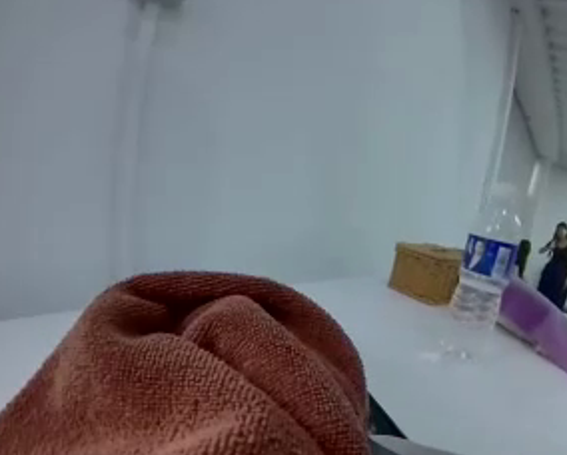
Measured from the camera, the closer of the surface at x=404, y=132 and the surface at x=104, y=406 is the surface at x=104, y=406.
Of the surface at x=378, y=178 and the surface at x=290, y=106, the camera is closer to the surface at x=290, y=106.
From the viewpoint of this photo, the surface at x=340, y=196 is 759 mm away.
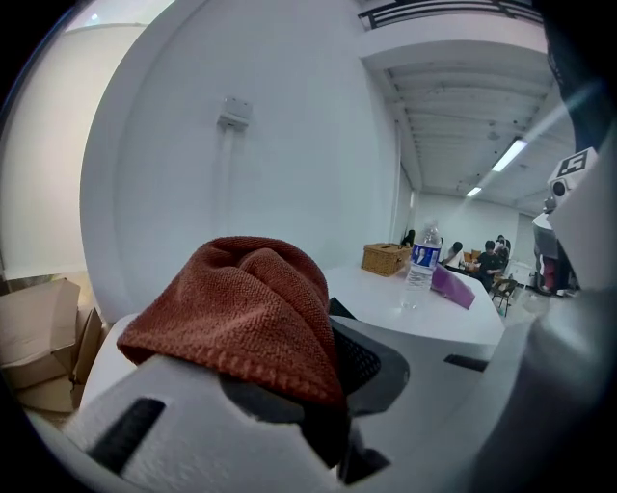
Measured from the camera, the closer of the surface at x=386, y=234 and the surface at x=417, y=158 is the surface at x=386, y=234.
Of the surface at x=350, y=288 and the surface at x=282, y=205, the camera is closer to the surface at x=350, y=288.
From the viewpoint of this photo, the surface at x=357, y=214 is 889 mm away.
